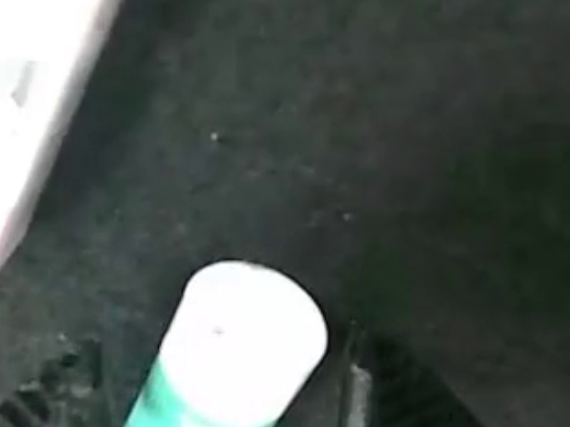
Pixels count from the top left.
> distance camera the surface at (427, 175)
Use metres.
About 0.109 m
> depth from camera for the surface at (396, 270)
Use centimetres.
About 11.8 cm
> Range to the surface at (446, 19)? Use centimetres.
About 9.7 cm
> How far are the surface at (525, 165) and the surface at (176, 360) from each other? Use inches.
About 2.1 in
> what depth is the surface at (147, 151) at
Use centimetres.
About 11.1 cm
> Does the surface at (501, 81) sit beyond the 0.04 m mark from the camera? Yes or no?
Yes
